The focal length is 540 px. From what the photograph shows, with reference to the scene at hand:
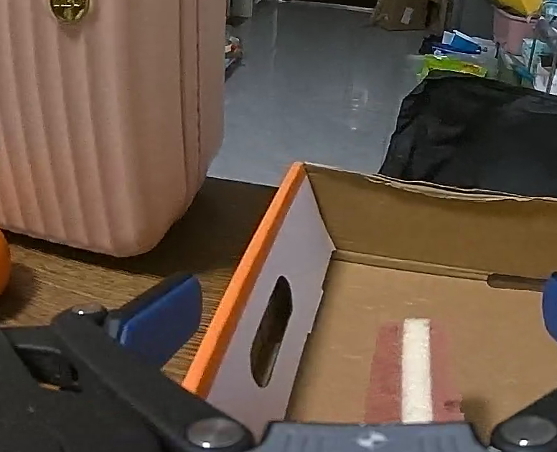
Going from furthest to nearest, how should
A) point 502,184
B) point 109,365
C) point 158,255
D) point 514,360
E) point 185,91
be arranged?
1. point 502,184
2. point 158,255
3. point 185,91
4. point 514,360
5. point 109,365

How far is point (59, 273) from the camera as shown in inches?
13.58

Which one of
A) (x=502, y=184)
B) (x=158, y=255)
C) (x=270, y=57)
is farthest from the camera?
(x=270, y=57)

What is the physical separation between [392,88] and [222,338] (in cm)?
274.7

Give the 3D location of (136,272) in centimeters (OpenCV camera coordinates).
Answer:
(-9.6, 3.2, 35.2)

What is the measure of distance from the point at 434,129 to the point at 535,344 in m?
0.81

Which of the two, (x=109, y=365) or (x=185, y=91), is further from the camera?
(x=185, y=91)

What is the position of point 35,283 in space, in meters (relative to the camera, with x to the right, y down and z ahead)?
(-0.165, 0.043, 0.337)

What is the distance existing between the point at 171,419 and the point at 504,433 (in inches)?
1.73

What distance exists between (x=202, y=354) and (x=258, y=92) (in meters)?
2.55

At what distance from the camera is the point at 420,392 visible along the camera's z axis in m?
0.19

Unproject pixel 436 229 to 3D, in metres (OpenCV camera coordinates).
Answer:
(0.101, 0.003, 0.336)

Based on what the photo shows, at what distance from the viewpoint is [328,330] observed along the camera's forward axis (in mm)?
313

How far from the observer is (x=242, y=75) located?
284.7 cm

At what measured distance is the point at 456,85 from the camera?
3.329ft

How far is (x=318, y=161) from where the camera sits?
2.10 m

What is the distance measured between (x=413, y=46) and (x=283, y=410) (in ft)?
11.45

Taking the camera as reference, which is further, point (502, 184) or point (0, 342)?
point (502, 184)

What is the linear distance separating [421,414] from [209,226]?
25.0cm

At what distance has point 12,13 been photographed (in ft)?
0.85

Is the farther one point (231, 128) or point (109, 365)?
point (231, 128)

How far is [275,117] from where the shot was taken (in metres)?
2.42

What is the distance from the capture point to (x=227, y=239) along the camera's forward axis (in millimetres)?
386
